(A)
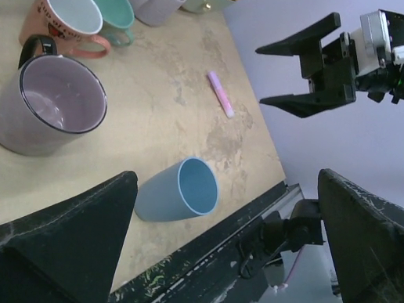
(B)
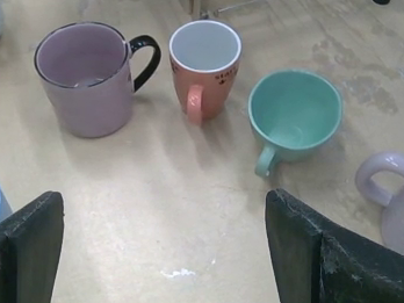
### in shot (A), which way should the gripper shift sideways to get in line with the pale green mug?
left

